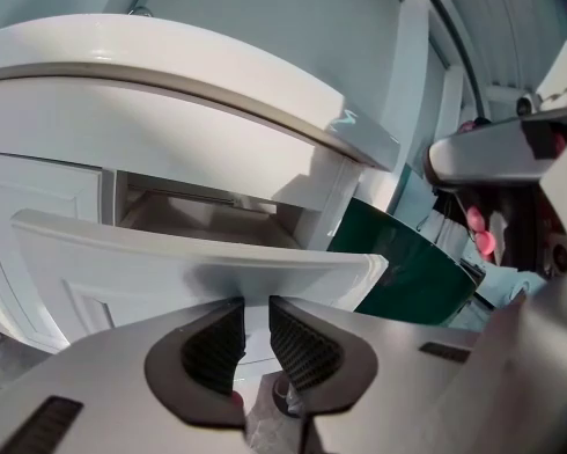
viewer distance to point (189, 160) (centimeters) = 16
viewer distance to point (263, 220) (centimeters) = 36
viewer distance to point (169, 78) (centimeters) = 10
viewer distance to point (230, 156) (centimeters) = 17
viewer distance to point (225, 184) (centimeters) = 19
